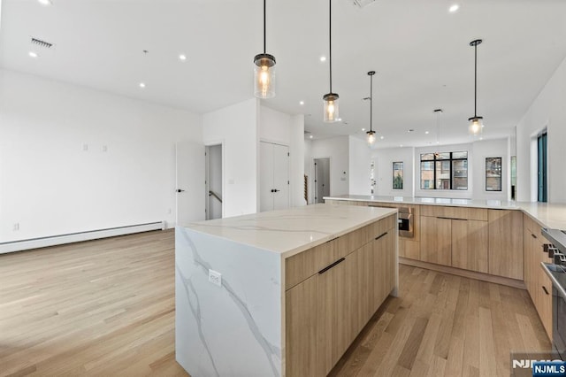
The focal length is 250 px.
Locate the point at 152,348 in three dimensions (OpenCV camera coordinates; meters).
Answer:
(-0.92, 1.13, 1.73)

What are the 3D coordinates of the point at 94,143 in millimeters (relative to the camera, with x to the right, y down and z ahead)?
(-3623, -857, 4707)

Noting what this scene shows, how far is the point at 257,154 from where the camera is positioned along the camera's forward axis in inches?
201

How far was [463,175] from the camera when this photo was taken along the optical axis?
35.9 feet

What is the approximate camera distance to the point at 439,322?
2.02 metres

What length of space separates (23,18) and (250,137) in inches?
134

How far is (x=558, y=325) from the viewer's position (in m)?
1.22

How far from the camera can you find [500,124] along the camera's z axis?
7.16m

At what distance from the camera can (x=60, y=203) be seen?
14.3ft

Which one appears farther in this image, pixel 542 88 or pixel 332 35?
pixel 542 88

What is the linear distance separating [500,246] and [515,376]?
164 cm

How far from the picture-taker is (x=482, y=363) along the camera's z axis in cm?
157

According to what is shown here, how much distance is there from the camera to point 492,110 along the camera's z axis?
575 centimetres

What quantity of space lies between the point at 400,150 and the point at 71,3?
1268 centimetres

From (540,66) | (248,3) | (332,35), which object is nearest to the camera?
(248,3)

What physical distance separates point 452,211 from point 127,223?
5.78 m

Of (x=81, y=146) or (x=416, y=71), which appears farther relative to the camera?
(x=81, y=146)

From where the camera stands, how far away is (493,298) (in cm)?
242

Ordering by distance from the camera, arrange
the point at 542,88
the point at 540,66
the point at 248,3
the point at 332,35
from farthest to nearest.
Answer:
the point at 542,88 → the point at 540,66 → the point at 332,35 → the point at 248,3

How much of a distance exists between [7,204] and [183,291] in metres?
4.45

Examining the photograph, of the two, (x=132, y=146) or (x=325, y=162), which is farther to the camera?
(x=325, y=162)

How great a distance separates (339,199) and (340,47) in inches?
83.8

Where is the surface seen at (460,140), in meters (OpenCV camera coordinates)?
(7.25, -1.97, 10.02)
